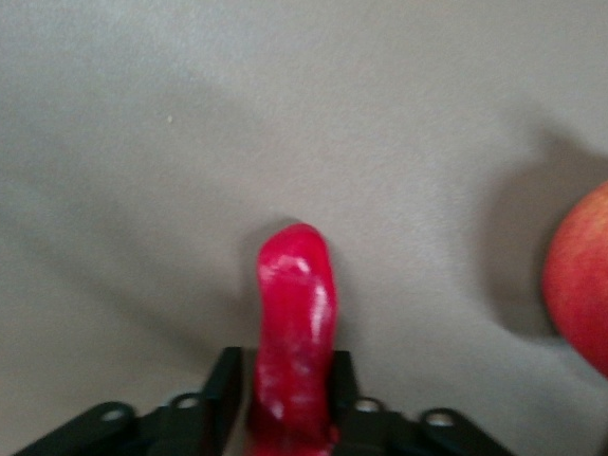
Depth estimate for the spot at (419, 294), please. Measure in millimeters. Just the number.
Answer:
161
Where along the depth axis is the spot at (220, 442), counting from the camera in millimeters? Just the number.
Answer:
131
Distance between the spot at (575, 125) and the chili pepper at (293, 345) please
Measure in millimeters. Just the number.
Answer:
134
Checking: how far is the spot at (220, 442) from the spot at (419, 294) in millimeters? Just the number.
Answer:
89
